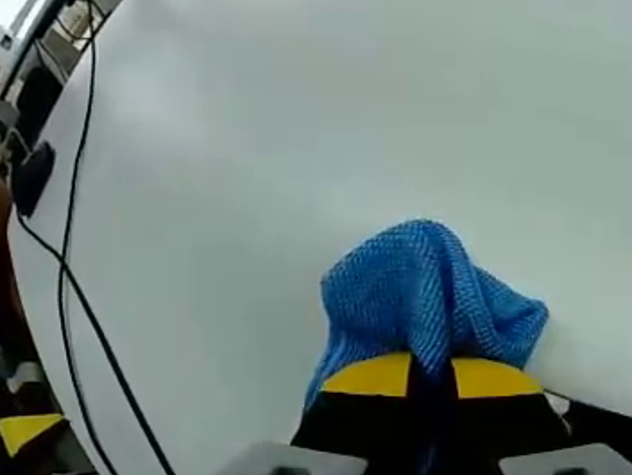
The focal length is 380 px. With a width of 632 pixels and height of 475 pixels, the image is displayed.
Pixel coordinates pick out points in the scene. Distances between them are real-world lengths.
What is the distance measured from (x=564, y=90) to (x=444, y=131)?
0.060m

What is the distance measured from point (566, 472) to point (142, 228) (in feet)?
0.830

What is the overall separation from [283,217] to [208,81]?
134 millimetres

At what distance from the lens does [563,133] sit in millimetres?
128

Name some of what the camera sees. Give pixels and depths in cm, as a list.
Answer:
- blue cloth [427,298]: 10.7 cm

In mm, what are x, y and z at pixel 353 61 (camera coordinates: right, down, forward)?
(17, -95, 189)

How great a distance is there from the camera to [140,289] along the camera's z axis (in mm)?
224

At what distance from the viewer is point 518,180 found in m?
0.134

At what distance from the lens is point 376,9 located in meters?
0.193

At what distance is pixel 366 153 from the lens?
170 millimetres

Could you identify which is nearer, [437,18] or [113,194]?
[437,18]

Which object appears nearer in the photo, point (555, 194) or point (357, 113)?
point (555, 194)

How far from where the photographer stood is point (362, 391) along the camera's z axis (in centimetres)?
8.8

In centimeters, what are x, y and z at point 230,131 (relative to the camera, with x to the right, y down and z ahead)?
(-5.4, -6.1, 21.8)

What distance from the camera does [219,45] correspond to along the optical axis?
25.6 cm

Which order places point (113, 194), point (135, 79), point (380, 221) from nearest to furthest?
point (380, 221) < point (113, 194) < point (135, 79)

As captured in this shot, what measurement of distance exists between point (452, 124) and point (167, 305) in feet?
0.601

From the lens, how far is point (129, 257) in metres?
0.238
